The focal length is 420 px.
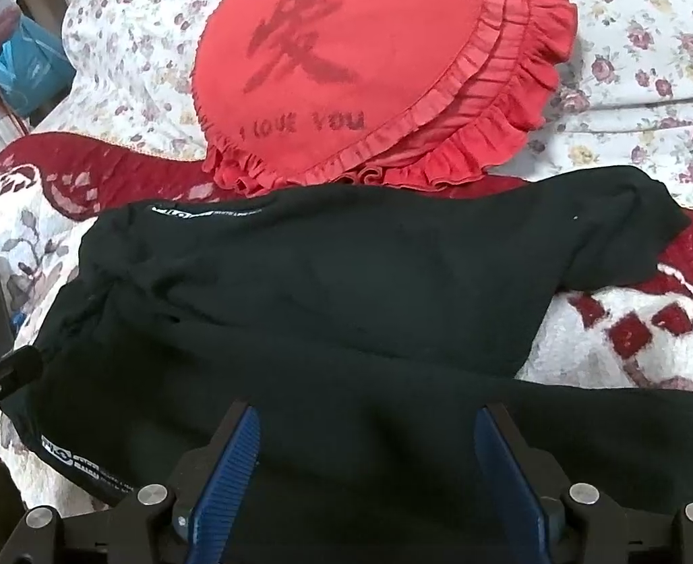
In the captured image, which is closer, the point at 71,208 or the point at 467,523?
the point at 467,523

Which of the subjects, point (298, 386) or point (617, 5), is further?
point (617, 5)

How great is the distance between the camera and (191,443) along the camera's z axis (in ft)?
0.685

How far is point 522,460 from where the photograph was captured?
0.264ft

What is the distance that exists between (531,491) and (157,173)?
0.552m

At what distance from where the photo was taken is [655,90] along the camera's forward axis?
296mm

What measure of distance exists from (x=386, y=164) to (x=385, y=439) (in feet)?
0.778

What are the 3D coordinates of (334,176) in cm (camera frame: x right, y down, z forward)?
(-1.1, -9.0, 34.9)

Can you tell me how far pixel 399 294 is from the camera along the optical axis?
0.220 meters

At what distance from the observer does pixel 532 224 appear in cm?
21.4

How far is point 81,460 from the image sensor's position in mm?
219

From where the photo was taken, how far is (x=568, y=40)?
282 millimetres

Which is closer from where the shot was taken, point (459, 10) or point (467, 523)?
point (467, 523)

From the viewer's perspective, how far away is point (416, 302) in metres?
0.215

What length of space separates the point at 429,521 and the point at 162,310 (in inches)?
8.20

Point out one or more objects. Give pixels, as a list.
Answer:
- blue plastic bag (24,63)

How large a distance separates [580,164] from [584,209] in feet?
0.705

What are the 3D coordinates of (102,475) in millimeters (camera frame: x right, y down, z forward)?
(-158, 121, 212)
